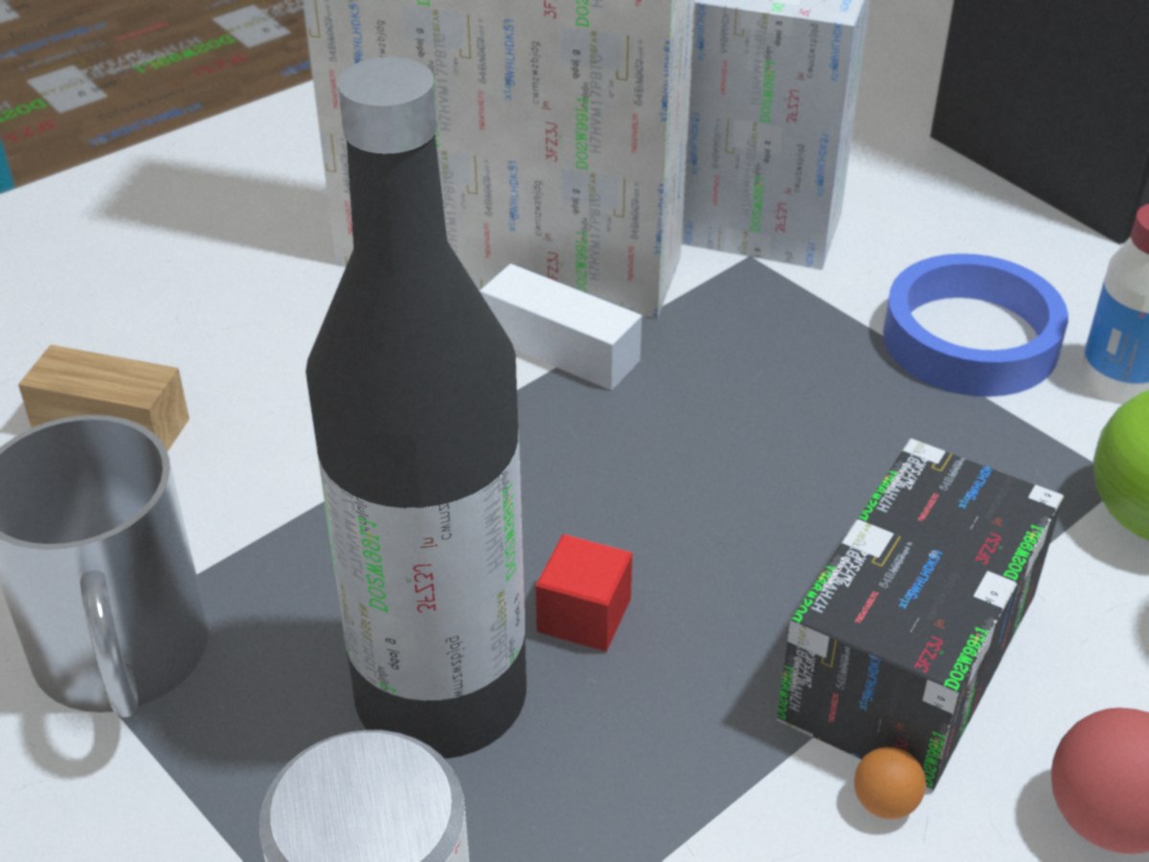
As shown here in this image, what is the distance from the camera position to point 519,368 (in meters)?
0.86

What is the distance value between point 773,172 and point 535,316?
16.4cm

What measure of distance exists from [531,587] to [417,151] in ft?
0.96

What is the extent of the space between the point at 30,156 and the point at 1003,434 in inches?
69.46

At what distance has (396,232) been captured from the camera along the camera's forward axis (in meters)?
0.52

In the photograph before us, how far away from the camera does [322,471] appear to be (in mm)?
589

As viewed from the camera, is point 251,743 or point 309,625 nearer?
point 251,743

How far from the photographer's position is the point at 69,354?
81.6 centimetres

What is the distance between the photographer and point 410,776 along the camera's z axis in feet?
1.70

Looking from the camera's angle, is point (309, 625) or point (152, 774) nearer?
point (152, 774)

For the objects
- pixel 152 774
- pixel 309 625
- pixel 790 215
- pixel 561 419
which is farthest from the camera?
pixel 790 215

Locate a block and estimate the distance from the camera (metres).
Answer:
[104, 391], 0.795 metres

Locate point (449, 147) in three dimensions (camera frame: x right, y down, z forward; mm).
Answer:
(-67, -152, 854)

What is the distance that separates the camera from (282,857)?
0.50m

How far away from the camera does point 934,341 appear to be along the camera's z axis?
84.1 cm

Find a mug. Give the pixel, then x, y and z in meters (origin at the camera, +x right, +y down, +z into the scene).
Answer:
[101,573], at (-0.189, 0.057, 0.634)

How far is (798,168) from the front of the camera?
0.89m

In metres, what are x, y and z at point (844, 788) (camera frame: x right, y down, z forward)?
(0.112, 0.149, 0.661)

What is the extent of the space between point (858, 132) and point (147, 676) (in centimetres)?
59.4
